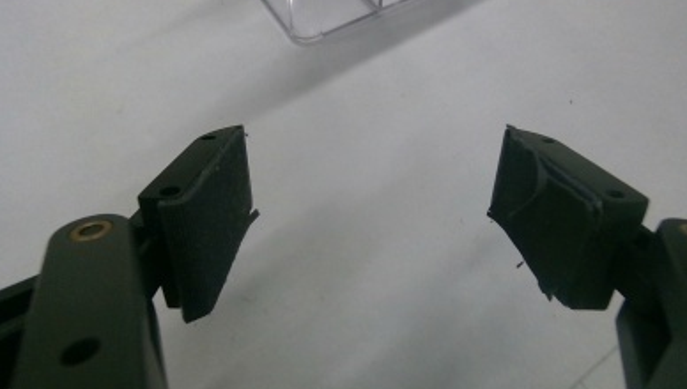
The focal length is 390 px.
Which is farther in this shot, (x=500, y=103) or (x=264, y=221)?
(x=500, y=103)

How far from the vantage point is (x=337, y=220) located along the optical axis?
136 mm

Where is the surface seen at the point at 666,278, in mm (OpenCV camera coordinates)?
(54, 14, 63)

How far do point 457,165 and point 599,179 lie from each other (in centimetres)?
6.9

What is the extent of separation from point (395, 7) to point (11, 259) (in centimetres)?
18.3

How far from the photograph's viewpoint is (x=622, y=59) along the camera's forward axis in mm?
174

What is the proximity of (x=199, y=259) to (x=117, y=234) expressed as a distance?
16 millimetres

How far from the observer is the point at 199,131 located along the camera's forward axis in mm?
149

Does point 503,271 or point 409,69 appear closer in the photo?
point 503,271

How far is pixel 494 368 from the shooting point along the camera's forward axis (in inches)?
4.59

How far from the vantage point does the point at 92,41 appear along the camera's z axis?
0.551 ft

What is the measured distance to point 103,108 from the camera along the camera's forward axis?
152 mm

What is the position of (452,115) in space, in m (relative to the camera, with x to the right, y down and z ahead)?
(0.045, -0.032, 0.157)

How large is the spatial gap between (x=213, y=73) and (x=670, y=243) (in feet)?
0.523

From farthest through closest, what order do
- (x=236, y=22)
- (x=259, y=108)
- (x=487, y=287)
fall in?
(x=236, y=22) > (x=259, y=108) > (x=487, y=287)

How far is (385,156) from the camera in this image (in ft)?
0.484

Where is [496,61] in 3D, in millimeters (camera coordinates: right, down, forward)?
(69, -60, 171)

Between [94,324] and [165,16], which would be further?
[165,16]

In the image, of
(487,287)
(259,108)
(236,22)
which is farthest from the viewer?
(236,22)

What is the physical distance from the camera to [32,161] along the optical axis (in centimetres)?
14.1

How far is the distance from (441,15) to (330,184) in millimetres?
107

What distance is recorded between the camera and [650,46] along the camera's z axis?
6.99 inches
